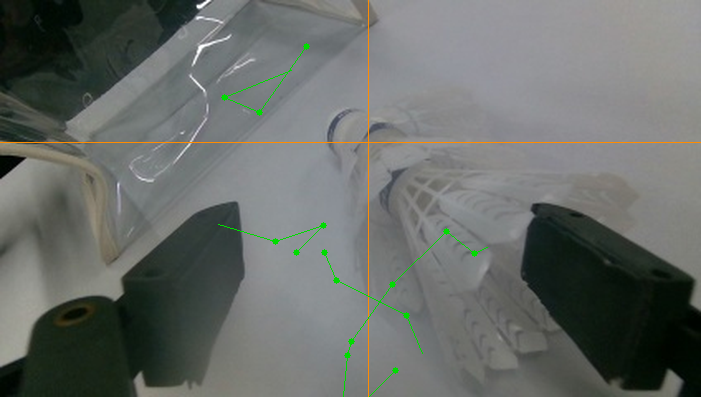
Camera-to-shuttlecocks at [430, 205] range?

9.9 centimetres

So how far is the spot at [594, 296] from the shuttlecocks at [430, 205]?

4.2 centimetres

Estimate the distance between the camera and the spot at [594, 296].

6.9 centimetres

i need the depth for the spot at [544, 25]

18.3 centimetres

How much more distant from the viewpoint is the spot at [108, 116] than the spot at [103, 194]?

16.9 centimetres

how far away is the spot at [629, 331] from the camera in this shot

6.2 centimetres

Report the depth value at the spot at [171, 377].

6.8 centimetres

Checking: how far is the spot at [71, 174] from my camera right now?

33.0 centimetres

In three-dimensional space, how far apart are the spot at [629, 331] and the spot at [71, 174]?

41.0 centimetres

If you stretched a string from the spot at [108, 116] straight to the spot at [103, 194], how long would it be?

22.0 centimetres

